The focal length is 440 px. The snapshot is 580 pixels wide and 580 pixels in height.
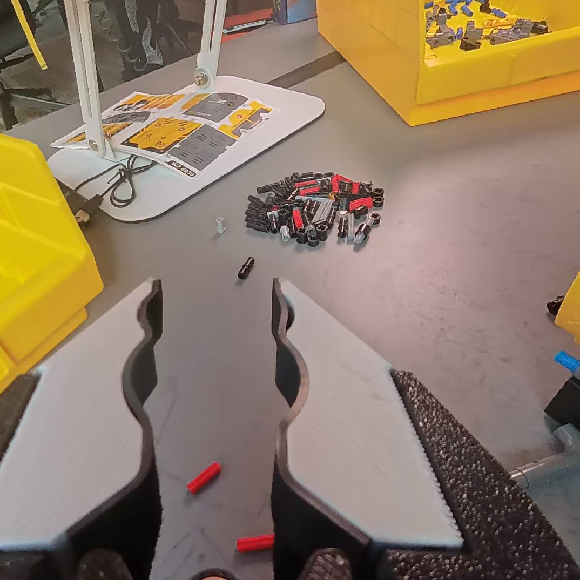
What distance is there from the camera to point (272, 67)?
504 millimetres

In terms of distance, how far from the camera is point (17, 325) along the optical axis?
0.183 m

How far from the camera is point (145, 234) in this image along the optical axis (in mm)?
304

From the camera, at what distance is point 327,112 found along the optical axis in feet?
1.360

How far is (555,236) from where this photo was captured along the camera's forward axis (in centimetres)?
28.1

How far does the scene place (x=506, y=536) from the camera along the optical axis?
0.217ft

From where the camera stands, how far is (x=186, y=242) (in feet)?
0.965

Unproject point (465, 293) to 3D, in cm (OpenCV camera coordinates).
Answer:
(9.0, 0.4, 25.2)

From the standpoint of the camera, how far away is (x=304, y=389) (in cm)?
9.1

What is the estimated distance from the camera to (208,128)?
0.385 meters
